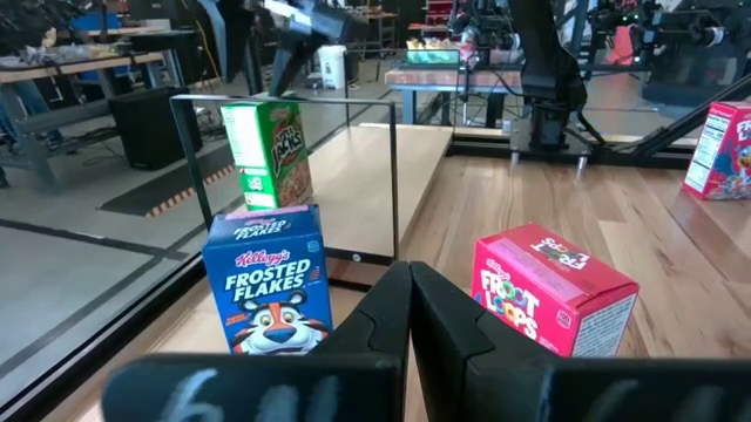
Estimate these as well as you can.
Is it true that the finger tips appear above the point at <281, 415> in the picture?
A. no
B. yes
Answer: B
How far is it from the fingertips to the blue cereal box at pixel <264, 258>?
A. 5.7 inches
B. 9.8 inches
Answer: A
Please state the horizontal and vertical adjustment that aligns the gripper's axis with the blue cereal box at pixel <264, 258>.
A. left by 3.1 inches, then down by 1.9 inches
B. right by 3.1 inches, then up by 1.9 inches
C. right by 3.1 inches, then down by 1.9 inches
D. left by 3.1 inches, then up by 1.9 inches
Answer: A
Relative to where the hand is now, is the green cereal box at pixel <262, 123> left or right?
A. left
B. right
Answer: A
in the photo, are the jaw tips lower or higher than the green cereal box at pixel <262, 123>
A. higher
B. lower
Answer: B
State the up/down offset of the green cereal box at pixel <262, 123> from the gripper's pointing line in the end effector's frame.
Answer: Up by 0.5 inches.
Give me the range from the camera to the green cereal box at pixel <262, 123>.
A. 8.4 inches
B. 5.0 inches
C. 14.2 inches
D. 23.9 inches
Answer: C
